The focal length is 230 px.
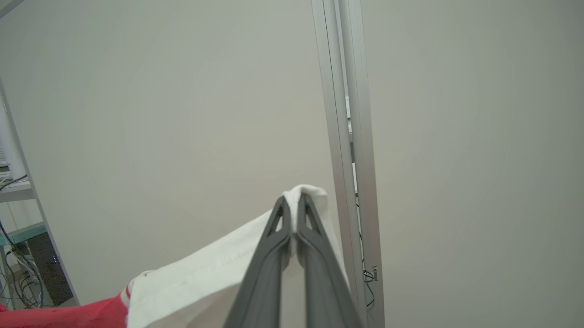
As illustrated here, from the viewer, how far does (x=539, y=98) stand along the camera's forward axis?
297mm

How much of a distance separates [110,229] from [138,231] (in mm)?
88

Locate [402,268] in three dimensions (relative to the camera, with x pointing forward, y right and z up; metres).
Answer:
(0.413, 0.207, -0.160)

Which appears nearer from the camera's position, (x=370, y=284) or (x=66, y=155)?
(x=370, y=284)

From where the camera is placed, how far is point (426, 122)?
35.4 cm

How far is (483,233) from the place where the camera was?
35.5 centimetres

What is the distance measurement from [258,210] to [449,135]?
37.2cm

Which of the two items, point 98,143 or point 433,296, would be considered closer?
point 433,296

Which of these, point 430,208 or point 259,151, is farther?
point 259,151

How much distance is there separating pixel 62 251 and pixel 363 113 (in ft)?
3.031

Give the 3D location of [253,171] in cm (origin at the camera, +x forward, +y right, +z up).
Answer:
(46.7, -7.9, 2.4)

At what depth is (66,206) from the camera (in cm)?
61.4

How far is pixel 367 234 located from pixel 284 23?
1.322 feet

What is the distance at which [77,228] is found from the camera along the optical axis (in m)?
0.614

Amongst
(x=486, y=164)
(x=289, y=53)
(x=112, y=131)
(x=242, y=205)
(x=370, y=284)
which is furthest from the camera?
(x=112, y=131)

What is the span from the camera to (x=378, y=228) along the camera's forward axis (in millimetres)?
412

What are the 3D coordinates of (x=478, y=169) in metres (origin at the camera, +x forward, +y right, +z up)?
(0.341, 0.292, 0.020)

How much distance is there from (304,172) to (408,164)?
0.595ft

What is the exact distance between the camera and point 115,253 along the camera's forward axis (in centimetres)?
57.9

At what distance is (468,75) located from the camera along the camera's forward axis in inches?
12.68

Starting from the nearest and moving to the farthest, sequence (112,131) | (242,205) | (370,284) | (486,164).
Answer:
(486,164) < (370,284) < (242,205) < (112,131)

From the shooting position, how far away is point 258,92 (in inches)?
16.87

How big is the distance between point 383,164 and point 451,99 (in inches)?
5.51
